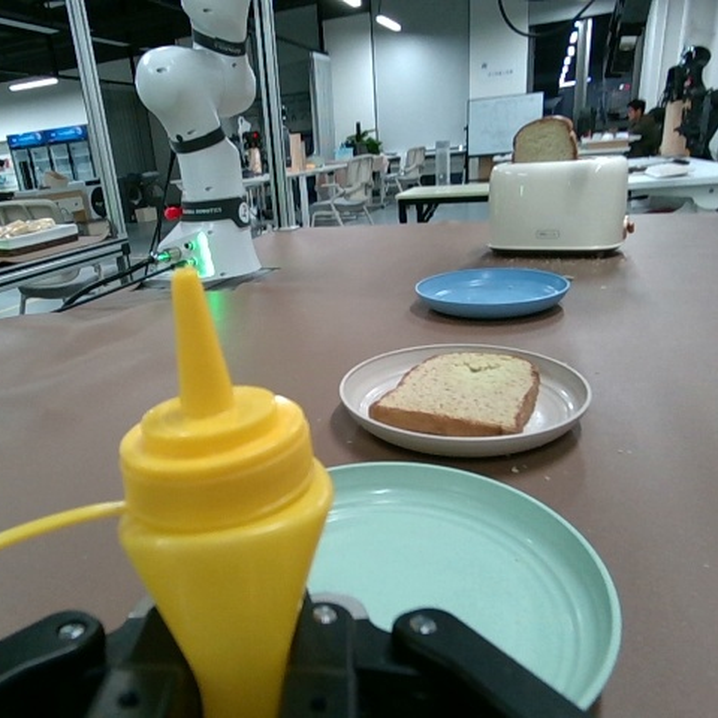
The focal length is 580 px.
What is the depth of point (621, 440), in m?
0.42
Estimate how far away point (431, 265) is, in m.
1.06
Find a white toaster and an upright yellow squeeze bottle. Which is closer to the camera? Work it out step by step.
White toaster: at (560, 202), depth ≈ 100.6 cm
Upright yellow squeeze bottle: at (223, 495), depth ≈ 10.1 cm
Compare the depths: 10.1 < 100.6
Closer: upright yellow squeeze bottle
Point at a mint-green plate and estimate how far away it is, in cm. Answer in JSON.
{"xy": [485, 585], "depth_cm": 28.8}
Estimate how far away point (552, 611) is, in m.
0.27
